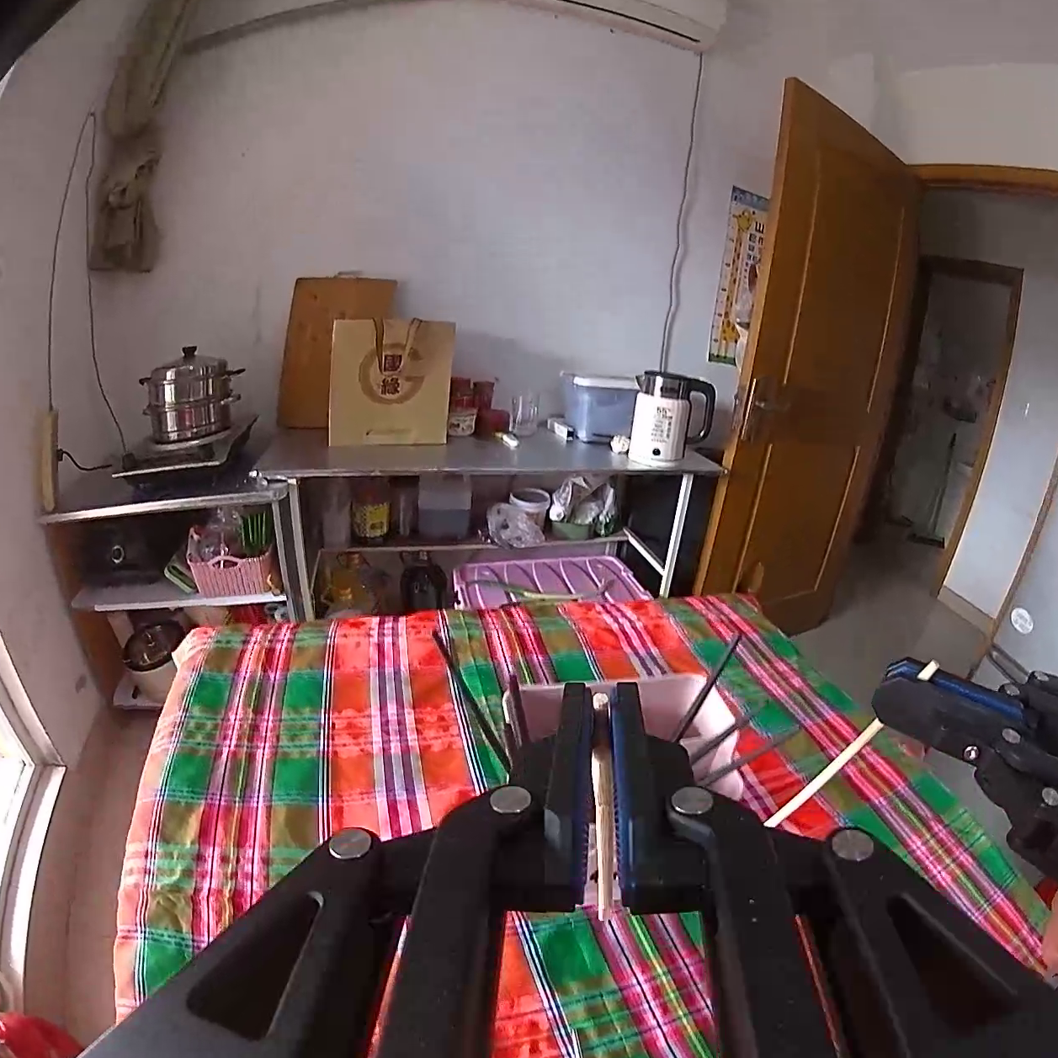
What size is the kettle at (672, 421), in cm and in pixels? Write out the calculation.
Real span ≈ 23.5 cm
Edge pixels: (667, 464), (678, 374)
Span in pixels = √((678 - 667)² + (464 - 374)²) = 91 px
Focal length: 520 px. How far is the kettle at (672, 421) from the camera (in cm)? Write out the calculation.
Distance from the camera = focal length × real span / span in pixels = 520 × 23.5 / 91 = 134.3 cm
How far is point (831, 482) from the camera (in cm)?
170.8
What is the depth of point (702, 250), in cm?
152.3
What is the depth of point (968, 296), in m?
2.357
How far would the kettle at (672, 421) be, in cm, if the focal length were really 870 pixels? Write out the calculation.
Distance from the camera = focal length × real span / span in pixels = 870 × 23.5 / 91 = 224.7 cm
